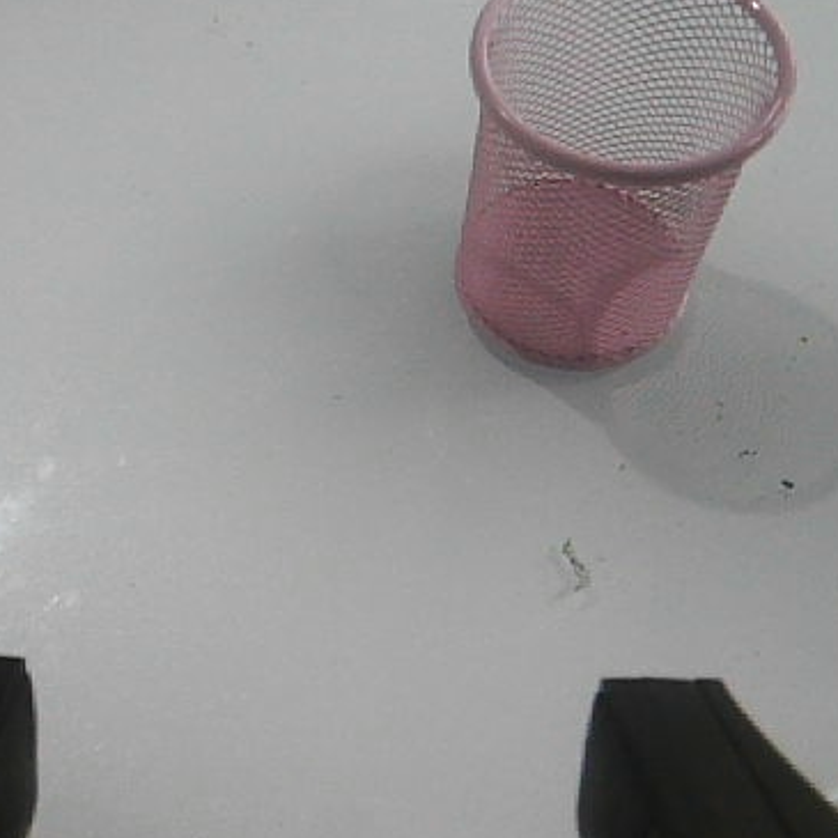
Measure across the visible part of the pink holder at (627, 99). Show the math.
Actual size ≈ 7.5 cm
Edge pixels: (473, 165), (734, 182)
Size in pixels = √((734 - 473)² + (182 - 165)²) = 262 px
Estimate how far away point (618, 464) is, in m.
0.37
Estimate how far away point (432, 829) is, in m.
0.32
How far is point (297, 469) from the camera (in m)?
0.37
